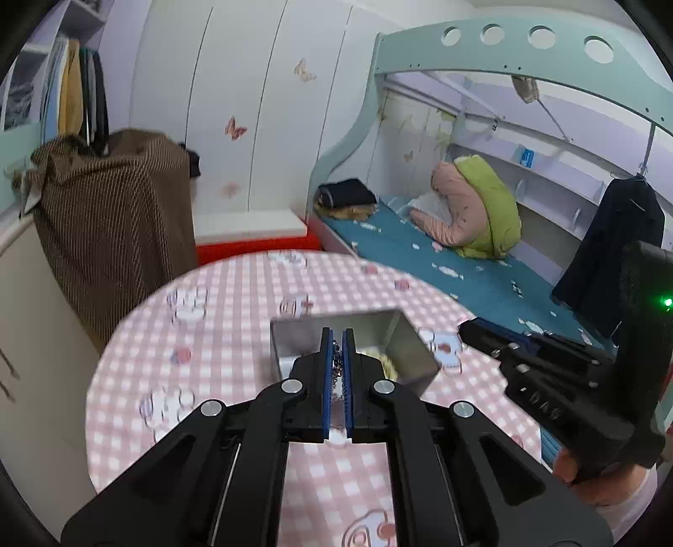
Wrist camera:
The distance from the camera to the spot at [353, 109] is 1.37 m.
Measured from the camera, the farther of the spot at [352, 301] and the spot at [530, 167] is the spot at [530, 167].
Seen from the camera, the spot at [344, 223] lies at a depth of 1.40 m.
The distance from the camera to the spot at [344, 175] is 1.60 m.
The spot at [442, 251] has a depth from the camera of 1.34 m.
